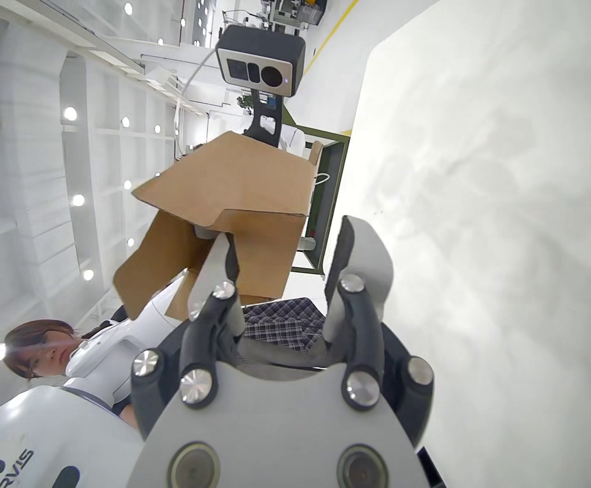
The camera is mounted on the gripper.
Prompt: From the camera, how far is the spot at (158, 129)? Roughly is fine. Answer in a sentence.
Response: The scene depth at the spot at (158, 129) is 604 cm.

Prompt: the depth at the spot at (55, 230)? Roughly is fine. Answer in a sentence.
Response: The range from the camera to the spot at (55, 230) is 356 cm.

Prompt: What distance is the spot at (146, 326) from the camera at? Roughly is fine. Answer in a sentence.
Response: The spot at (146, 326) lies at roughly 44 cm from the camera.

Prompt: what is distance of the spot at (477, 192) to the camera
Roughly is fine. Answer in a sentence.
Response: The estimated depth of the spot at (477, 192) from the camera is 24 cm.

Prompt: Estimate the distance from the camera to the spot at (95, 126). Roughly is fine. Answer in a sentence.
Response: The spot at (95, 126) appears at a camera distance of 410 cm.

Prompt: Report the depth value at the spot at (224, 175). Roughly is fine. Answer in a sentence.
Response: Measured from the camera, the spot at (224, 175) is 13 cm away.

Prompt: Measure the straight-line distance from the spot at (477, 192) to the spot at (224, 175). Roughly is fine. Answer in a sentence.
Response: Measured in 3D, the distance from the spot at (477, 192) to the spot at (224, 175) is 28 cm.

